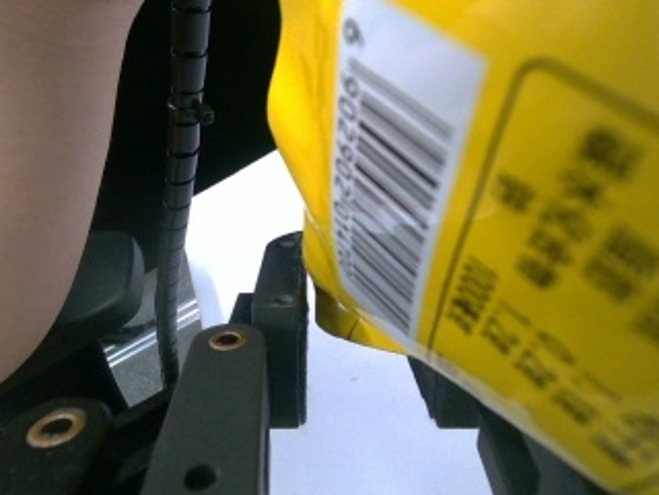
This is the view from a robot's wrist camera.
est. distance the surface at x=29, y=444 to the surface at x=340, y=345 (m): 0.195
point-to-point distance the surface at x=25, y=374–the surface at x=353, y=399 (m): 0.183
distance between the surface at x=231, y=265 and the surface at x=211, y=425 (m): 0.268
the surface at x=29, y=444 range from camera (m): 0.061
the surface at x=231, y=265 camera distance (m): 0.323
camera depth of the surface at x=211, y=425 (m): 0.060
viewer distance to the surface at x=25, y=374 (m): 0.244
